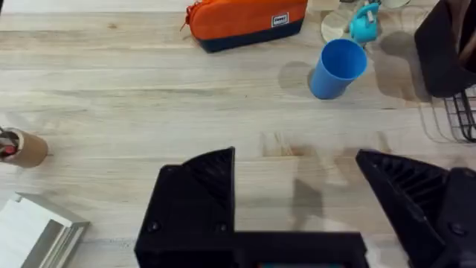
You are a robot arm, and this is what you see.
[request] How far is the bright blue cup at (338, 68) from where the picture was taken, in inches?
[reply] 19.9
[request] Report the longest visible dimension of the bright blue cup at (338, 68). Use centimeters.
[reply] 11.3
